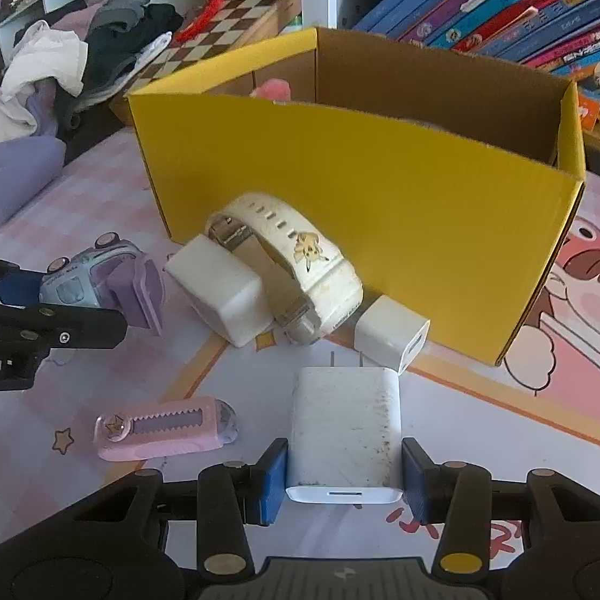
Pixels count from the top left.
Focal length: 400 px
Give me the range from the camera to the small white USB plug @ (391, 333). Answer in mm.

Looks like 191 millimetres.

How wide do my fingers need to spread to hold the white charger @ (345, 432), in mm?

I'd put it at 38 millimetres.

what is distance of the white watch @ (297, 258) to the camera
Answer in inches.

6.5 inches.

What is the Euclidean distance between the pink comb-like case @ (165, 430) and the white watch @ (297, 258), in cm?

9.8 centimetres

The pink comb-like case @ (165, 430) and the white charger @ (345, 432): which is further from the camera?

I think the pink comb-like case.

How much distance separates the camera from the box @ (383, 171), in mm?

150 millimetres.

